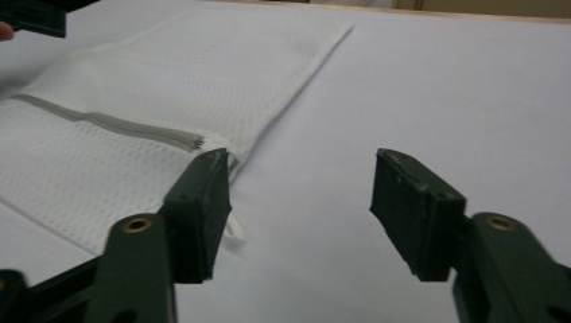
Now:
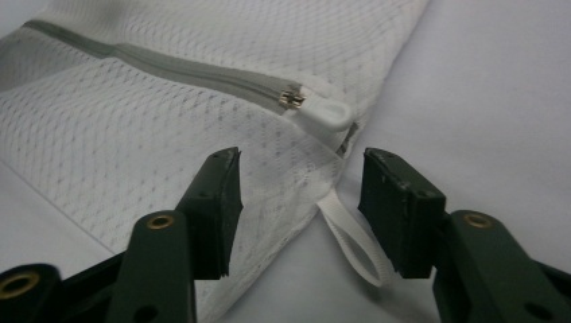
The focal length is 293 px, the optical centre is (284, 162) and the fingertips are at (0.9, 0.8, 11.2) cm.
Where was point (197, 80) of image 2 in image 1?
[143, 134]
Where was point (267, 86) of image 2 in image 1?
[184, 137]
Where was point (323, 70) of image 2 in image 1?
[219, 129]
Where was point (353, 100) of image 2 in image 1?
[235, 146]
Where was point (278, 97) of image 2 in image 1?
[190, 143]
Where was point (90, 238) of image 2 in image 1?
[69, 243]
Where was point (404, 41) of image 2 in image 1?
[275, 116]
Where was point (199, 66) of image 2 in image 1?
[146, 127]
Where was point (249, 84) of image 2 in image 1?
[174, 136]
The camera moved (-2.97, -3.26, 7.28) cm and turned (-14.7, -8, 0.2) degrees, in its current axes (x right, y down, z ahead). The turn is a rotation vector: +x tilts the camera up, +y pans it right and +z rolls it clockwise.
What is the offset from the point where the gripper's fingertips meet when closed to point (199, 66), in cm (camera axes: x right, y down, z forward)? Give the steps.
In image 1: (146, 127)
Lens distortion: small, but the shift is too small to rely on once the turn is undone
Depth by eye: about 15.4 cm
Right of the camera = (x - centre x) * depth / focal length = (199 - 284) * 15.4 / 293 = -4.5 cm
Down from the camera = (y - centre y) * depth / focal length = (66 - 162) * 15.4 / 293 = -5.0 cm
Offset = (right, down, depth) - fingertips = (-4.5, -5.0, 15.4) - (0.9, 0.8, 11.2) = (-5.4, -5.8, 4.2) cm
Between the fingers? no
